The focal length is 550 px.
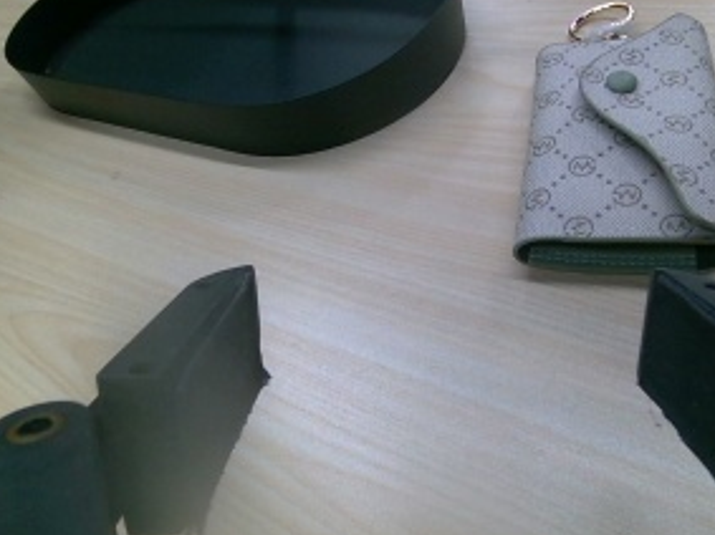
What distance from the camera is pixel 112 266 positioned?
24.2 cm

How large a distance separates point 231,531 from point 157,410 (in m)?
0.112

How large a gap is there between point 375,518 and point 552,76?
0.550ft

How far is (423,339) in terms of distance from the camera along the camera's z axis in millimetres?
178

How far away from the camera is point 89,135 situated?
31.2cm

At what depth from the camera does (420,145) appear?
233 mm

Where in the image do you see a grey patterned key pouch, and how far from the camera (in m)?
(630, 152), 0.169 m

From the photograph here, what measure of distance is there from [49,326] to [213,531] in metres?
0.120

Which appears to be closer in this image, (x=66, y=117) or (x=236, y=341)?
(x=236, y=341)

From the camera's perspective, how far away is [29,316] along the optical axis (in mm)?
238

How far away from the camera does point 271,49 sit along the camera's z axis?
1.020 ft

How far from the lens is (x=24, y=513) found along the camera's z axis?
53 millimetres

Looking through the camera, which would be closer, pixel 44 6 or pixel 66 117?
pixel 66 117

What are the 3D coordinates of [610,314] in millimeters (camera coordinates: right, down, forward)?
(78, 14, 163)

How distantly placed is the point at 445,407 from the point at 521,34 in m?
0.190

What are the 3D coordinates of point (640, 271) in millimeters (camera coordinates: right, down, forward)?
(89, 1, 165)

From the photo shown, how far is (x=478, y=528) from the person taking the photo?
0.463 ft

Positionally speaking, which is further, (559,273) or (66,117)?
(66,117)
